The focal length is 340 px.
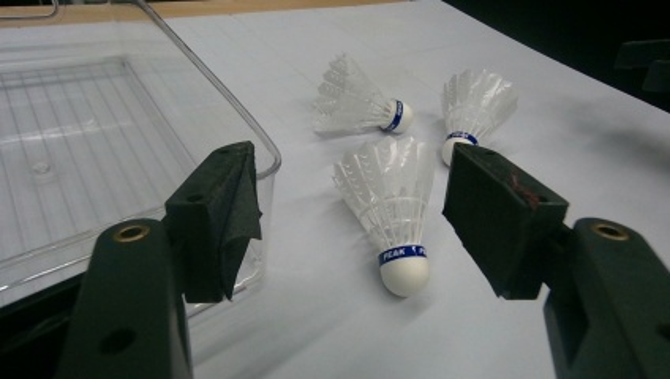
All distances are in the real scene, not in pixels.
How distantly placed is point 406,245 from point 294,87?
0.662ft

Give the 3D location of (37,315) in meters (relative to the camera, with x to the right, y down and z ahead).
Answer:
(-0.053, 0.022, 0.061)

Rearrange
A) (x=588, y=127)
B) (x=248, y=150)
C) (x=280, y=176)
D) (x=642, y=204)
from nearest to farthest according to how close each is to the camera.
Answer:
(x=248, y=150)
(x=280, y=176)
(x=642, y=204)
(x=588, y=127)

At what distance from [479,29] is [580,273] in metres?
0.589

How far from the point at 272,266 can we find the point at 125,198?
0.309ft

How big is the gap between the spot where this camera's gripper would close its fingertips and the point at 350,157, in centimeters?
8.5

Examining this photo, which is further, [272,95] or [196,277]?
[272,95]

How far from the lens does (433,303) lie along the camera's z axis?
0.184 metres

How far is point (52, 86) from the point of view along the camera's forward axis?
0.827 feet

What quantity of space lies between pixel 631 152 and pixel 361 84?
305 mm

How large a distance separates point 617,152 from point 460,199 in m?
0.349

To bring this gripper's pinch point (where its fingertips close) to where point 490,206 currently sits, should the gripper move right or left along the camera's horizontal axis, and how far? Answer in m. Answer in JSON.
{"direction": "right", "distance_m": 0.036}

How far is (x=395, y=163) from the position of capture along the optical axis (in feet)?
0.603

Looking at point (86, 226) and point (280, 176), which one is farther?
point (280, 176)

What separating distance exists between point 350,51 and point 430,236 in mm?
265

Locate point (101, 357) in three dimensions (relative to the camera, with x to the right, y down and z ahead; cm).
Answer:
(-3.2, 2.3, 4.7)

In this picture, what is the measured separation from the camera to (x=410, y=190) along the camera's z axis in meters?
0.184

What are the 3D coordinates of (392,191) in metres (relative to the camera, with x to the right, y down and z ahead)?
(0.030, 0.001, 0.182)

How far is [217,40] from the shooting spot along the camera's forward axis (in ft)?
1.163

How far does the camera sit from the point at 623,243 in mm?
68

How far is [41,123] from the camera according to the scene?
0.222 metres

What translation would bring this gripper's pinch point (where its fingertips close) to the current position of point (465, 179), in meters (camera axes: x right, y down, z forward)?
(0.033, 0.001, -0.008)

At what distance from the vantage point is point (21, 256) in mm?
159

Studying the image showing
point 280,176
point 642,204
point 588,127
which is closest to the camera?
point 280,176

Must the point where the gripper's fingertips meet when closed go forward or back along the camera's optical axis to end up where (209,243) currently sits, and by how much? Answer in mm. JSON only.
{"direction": "back", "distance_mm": 32}

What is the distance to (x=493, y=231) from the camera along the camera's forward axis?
87mm

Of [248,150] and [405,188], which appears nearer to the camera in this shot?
[248,150]
